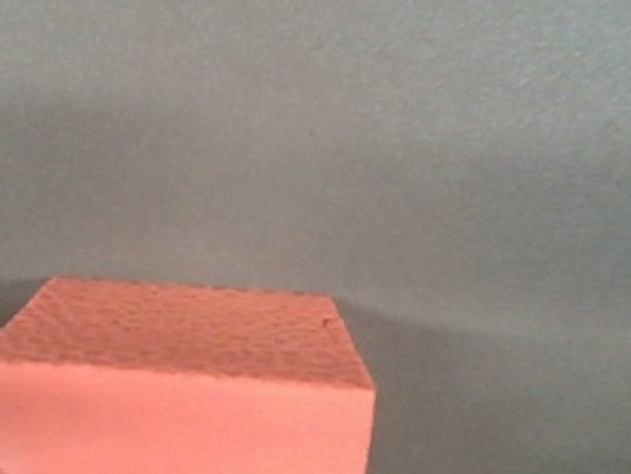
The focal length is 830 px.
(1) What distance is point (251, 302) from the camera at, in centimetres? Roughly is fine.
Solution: around 16 centimetres
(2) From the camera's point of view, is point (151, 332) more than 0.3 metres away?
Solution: no
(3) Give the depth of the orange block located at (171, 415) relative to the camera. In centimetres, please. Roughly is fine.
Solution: around 12 centimetres
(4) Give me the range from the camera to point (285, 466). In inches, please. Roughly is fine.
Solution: around 5 inches
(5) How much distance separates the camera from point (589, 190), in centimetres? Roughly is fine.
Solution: around 17 centimetres
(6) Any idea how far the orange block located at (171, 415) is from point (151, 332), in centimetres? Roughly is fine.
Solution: around 2 centimetres
